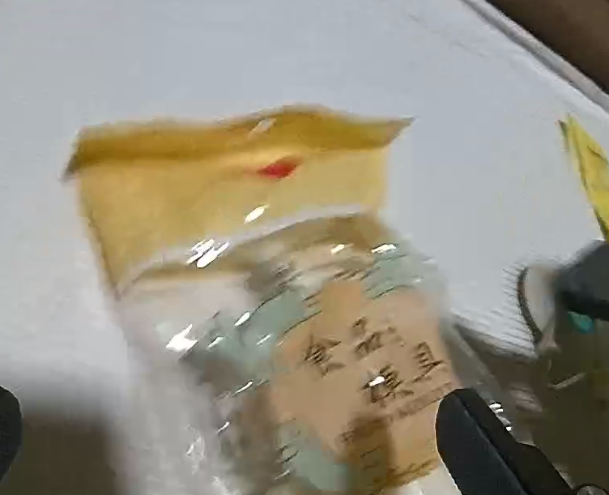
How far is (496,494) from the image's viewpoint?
8.2cm

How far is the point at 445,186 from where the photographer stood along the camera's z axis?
27.4 centimetres

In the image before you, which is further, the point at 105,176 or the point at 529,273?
the point at 529,273

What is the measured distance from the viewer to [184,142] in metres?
0.183

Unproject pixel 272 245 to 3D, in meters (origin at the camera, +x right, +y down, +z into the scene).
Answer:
(-0.012, -0.001, 0.181)

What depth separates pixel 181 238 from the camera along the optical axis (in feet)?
0.573

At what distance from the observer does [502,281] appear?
0.255 meters

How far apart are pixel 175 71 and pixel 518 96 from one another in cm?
29.2

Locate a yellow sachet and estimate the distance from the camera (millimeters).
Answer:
(596, 179), 370 millimeters

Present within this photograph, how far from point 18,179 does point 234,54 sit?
14.0 cm

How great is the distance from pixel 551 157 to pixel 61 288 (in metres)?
0.354

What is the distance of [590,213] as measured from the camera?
0.344 meters

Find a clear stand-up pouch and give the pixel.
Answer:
(313, 373)

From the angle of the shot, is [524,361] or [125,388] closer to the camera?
[125,388]

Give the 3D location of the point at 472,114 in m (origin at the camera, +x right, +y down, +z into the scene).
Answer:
(0.120, -0.092, 0.331)

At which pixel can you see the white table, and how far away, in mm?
(232, 9), 280 mm

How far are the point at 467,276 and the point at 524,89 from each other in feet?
0.800

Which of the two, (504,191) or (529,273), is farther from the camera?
(504,191)

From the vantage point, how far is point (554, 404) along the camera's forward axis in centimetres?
22.9

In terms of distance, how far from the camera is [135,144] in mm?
179
